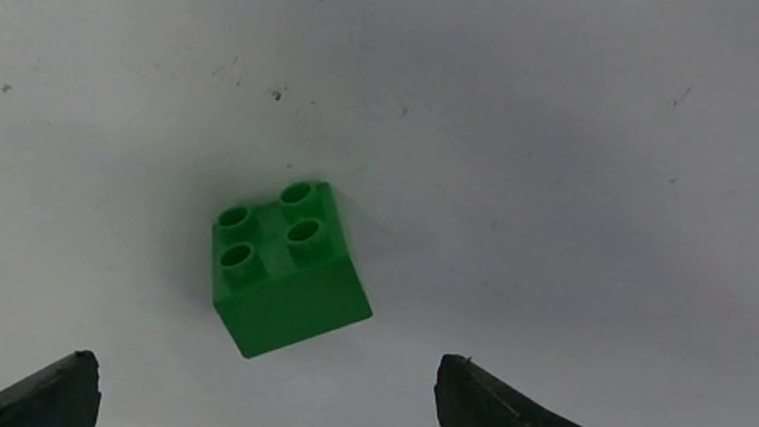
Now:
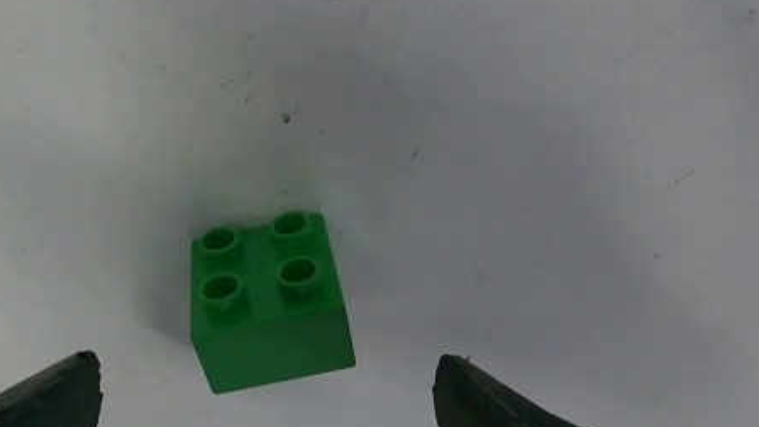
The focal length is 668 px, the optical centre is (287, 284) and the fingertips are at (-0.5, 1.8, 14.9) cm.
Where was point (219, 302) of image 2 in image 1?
[235, 268]
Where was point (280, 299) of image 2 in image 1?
[291, 259]
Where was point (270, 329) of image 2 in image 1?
[285, 287]
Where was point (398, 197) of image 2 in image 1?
[397, 156]
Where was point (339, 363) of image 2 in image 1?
[356, 315]
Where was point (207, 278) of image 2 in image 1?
[224, 250]
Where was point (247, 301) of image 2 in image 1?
[261, 264]
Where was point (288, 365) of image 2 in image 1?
[308, 321]
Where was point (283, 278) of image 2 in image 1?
[290, 239]
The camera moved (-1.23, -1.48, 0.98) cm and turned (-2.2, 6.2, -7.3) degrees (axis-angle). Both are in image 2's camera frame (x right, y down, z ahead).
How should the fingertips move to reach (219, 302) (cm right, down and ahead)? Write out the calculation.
In image 1: (235, 268)
Lens distortion: small
Corrected for the turn = (235, 268) rotated by (2.2, -6.2, 7.3) degrees = (166, 231)
Disparity in y = 231 - 302 = -71 px
Pixels from centre = 231 - 284 = -53 px
Depth = (focal length · move down - pixels from centre · move ahead) / disparity = (668 · (-1.48) - (-53) · 0.98) / (-71) = (-988.64 - (-51.94)) / (-71) = -936.7 / (-71) = 13.2 cm
Right of the camera = (x - centre x) · depth / focal length = (219 - 287) · 13.2 / 668 = -1.3 cm
Down from the camera = (y - centre y) · depth / focal length = (302 - 284) · 13.2 / 668 = 0.4 cm
Offset = (right, down, depth) - fingertips = (-1.3, 0.4, 13.2) - (-0.5, 1.8, 14.9) = (-0.8, -1.4, -1.7) cm
Between the fingers? no
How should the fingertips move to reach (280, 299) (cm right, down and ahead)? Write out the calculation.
In image 1: (291, 259)
Lens distortion: small
Corrected for the turn = (291, 259) rotated by (2.2, -6.2, 7.3) degrees = (223, 229)
Disparity in y = 229 - 299 = -70 px
Pixels from centre = 229 - 284 = -55 px
Depth = (focal length · move down - pixels from centre · move ahead) / disparity = (668 · (-1.48) - (-55) · 0.98) / (-70) = (-988.64 - (-53.9)) / (-70) = -934.74 / (-70) = 13.4 cm
Right of the camera = (x - centre x) · depth / focal length = (280 - 287) · 13.4 / 668 = -0.1 cm
Down from the camera = (y - centre y) · depth / focal length = (299 - 284) · 13.4 / 668 = 0.3 cm
Offset = (right, down, depth) - fingertips = (-0.1, 0.3, 13.4) - (-0.5, 1.8, 14.9) = (0.4, -1.5, -1.5) cm
Between the fingers? no
